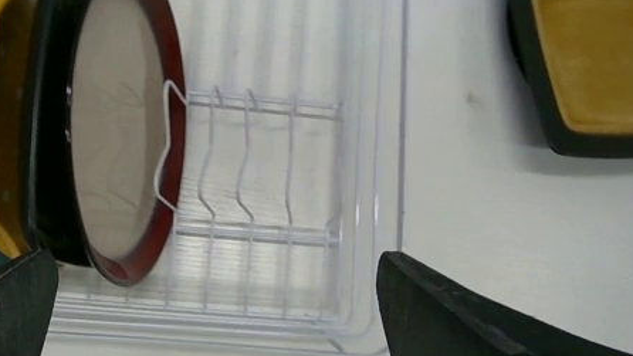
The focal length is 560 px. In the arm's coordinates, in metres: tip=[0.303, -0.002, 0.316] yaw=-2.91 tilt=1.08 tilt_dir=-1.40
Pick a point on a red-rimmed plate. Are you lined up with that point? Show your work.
Red-rimmed plate: pixel (123, 118)
Where the gripper would land if it went straight down: (187, 292)
Gap right in the image ≈ -0.048 m
Gap up in the image ≈ 0.111 m
Image right, in the arm's axes = (cos(yaw), sin(yaw)) = (cos(-2.91), sin(-2.91)) = (-0.973, -0.230)
Image up, in the arm's axes = (-sin(yaw), cos(yaw)) = (0.230, -0.973)
Move = gap right · image right + gap up · image up = -0.048 · (-0.973, -0.230) + 0.111 · (0.230, -0.973) = (0.072, -0.097) m
Target = tip + move = (0.303, -0.002) + (0.072, -0.097) = (0.375, -0.099) m
Distance to move = √(0.072² + (-0.097)²) = 0.121 m
Lined up (within 0.02 m)? 0.121 ≥ 0.02, so no
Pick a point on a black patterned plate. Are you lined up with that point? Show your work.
Black patterned plate: pixel (66, 33)
Where the gripper would land if it went straight down: (187, 292)
Gap right in the image ≈ -0.065 m
Gap up in the image ≈ 0.114 m
Image right, in the arm's axes = (cos(yaw), sin(yaw)) = (cos(-2.91), sin(-2.91)) = (-0.973, -0.230)
Image up, in the arm's axes = (-sin(yaw), cos(yaw)) = (0.230, -0.973)
Move = gap right · image right + gap up · image up = -0.065 · (-0.973, -0.230) + 0.114 · (0.230, -0.973) = (0.089, -0.096) m
Target = tip + move = (0.303, -0.002) + (0.089, -0.096) = (0.392, -0.098) m
Distance to move = √(0.089² + (-0.096)²) = 0.131 m
Lined up (within 0.02 m)? 0.131 ≥ 0.02, so no
